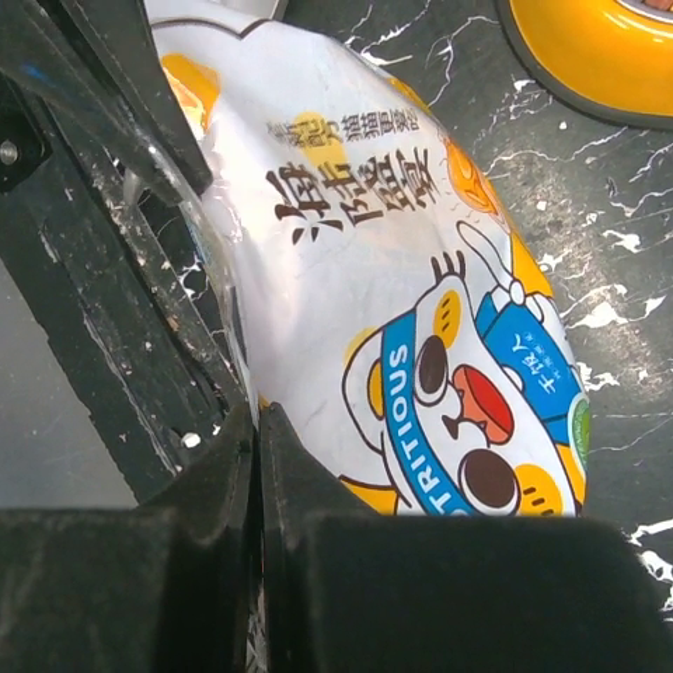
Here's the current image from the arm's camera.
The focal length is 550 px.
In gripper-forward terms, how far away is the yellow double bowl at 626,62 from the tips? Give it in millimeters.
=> roughly 226 millimeters
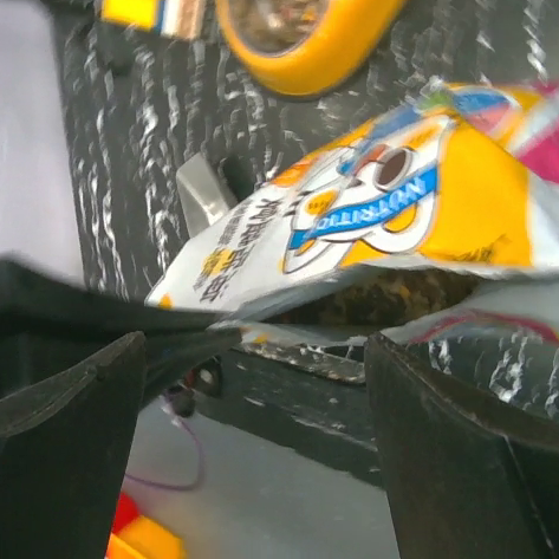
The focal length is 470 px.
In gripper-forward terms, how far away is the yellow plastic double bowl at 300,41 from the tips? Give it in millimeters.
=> roughly 377 millimeters
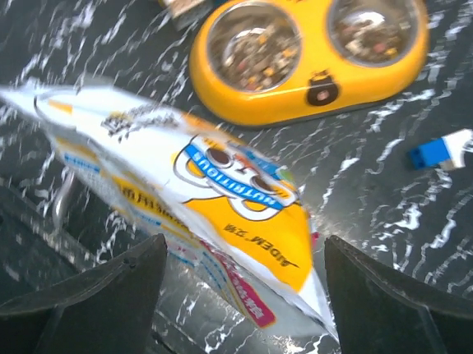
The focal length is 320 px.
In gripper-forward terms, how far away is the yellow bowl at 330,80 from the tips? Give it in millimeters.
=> roughly 344 millimeters
